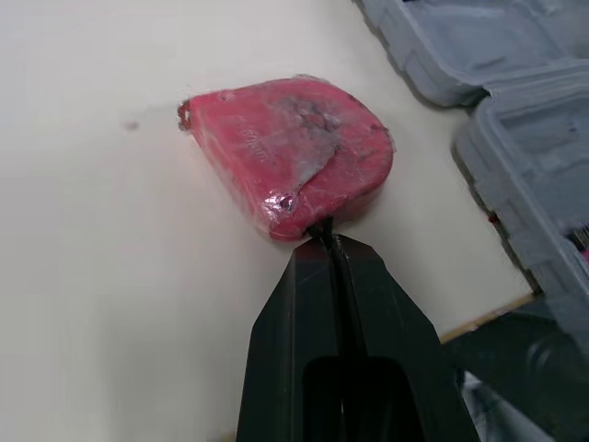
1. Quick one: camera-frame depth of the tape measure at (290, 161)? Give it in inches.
4 in.
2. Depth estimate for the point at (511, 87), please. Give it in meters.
0.15 m.
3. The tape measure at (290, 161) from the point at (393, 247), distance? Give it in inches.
2 in.
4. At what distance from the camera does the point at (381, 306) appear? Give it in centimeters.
7 cm.
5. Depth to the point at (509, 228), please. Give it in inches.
5 in.
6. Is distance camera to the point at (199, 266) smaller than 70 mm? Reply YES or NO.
NO.
